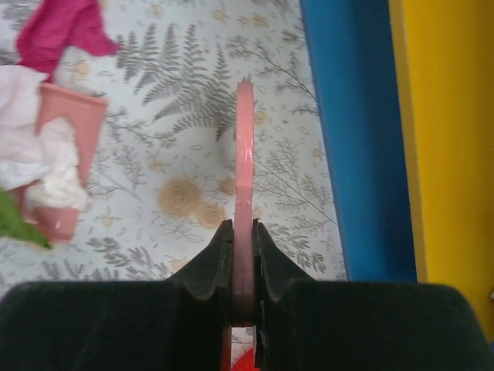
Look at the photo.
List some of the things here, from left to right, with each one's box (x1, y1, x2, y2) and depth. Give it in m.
- white cloth: [0, 66, 49, 190]; 0.270 m
- magenta cloth: [17, 0, 119, 81]; 0.256 m
- pink tray: [21, 83, 107, 243]; 0.288 m
- white cloth: [25, 117, 90, 211]; 0.295 m

